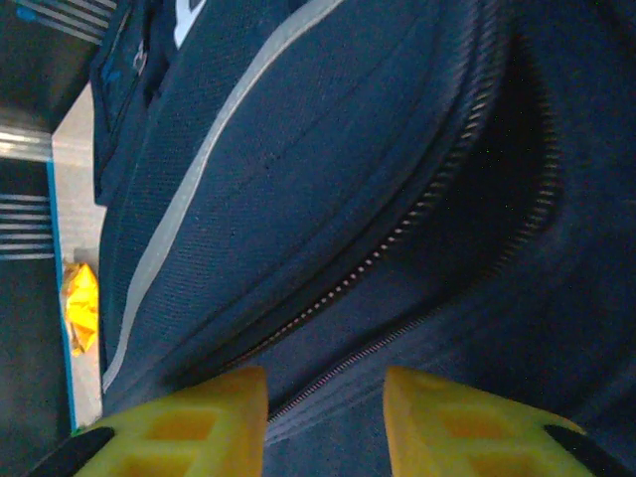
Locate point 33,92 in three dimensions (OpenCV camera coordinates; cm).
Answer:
(-45.0, -23.5, 60.5)

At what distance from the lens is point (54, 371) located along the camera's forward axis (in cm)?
68.2

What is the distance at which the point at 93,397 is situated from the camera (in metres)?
0.569

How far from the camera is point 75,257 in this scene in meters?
0.619

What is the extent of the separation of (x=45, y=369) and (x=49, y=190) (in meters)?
0.329

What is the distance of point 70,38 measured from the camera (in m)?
0.509

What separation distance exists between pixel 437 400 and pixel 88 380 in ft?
2.161

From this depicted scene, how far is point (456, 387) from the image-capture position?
0.252 ft

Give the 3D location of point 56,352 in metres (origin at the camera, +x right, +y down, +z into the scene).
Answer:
(-0.472, 0.197, 0.689)

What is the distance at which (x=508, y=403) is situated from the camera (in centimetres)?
7.0

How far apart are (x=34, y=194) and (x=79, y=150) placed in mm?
202

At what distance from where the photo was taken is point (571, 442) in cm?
5.8

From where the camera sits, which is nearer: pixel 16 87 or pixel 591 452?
pixel 591 452

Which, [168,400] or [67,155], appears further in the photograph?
[67,155]

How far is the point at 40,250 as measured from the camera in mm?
705
